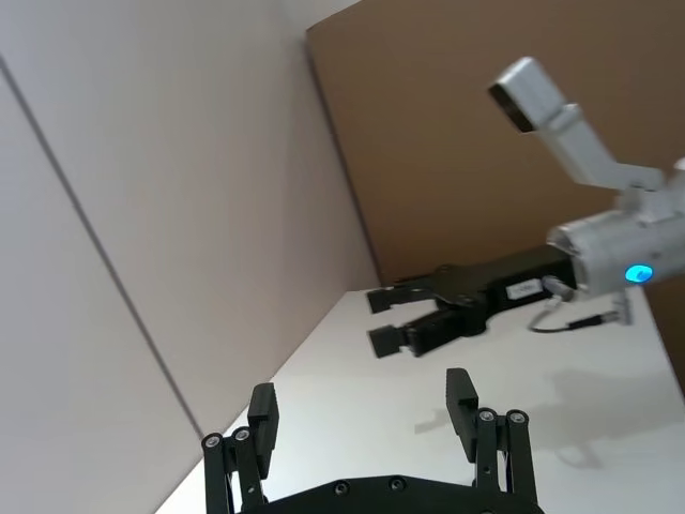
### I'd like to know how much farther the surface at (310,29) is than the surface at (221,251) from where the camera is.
0.220 meters

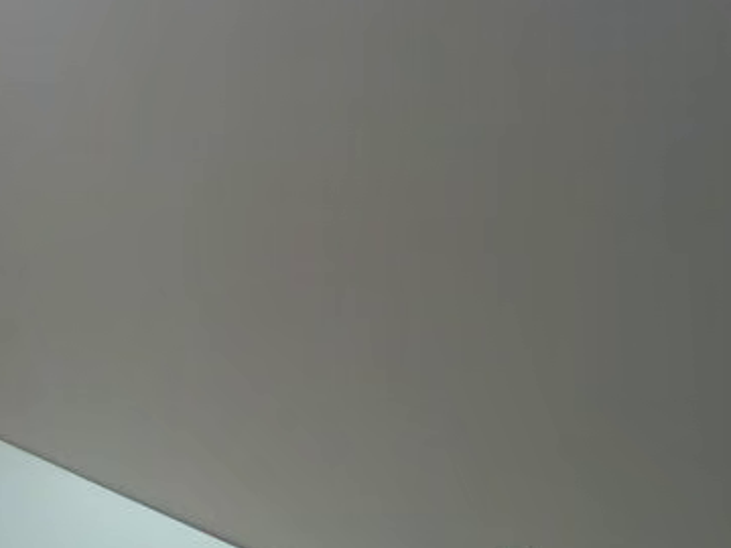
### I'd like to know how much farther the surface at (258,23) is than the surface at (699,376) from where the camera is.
0.083 meters

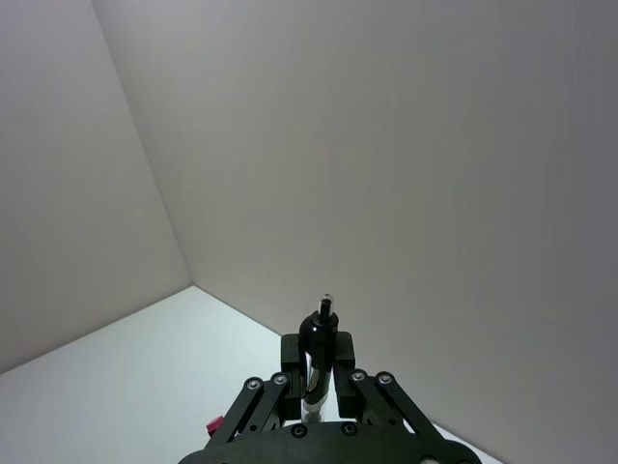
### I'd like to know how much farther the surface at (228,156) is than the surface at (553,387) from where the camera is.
0.257 meters

